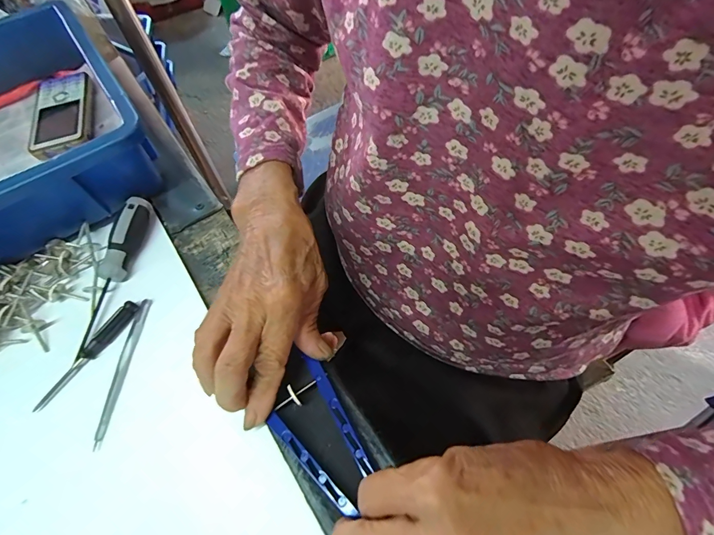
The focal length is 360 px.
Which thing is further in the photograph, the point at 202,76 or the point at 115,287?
the point at 202,76

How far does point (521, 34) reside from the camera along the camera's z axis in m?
0.135

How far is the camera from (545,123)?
0.150 m

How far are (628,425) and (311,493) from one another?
0.983m

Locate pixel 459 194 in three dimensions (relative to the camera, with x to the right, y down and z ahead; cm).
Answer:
(6.0, -4.3, 21.2)

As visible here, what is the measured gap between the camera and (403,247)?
0.267 metres

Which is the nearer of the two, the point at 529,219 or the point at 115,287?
the point at 529,219

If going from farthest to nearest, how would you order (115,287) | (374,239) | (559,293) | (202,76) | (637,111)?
1. (202,76)
2. (115,287)
3. (374,239)
4. (559,293)
5. (637,111)

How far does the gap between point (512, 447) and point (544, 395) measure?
0.198 metres

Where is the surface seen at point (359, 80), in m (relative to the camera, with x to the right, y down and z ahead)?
(0.001, -0.100, 0.190)

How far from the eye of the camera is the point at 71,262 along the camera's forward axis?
0.318 m

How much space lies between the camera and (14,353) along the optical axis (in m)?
0.281

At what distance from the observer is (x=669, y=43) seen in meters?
0.113

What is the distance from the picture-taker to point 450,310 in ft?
0.877

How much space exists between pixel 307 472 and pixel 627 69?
241 mm

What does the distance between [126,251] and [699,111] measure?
0.366m

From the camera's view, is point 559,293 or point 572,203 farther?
point 559,293

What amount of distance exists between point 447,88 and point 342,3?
0.234 feet

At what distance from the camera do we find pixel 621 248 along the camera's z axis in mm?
162

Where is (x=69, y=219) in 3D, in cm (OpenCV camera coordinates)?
(-25.6, -4.3, 31.9)

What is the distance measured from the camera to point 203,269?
1.013 feet

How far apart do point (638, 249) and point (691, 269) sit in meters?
0.020

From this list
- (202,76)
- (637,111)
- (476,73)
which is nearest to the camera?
(637,111)
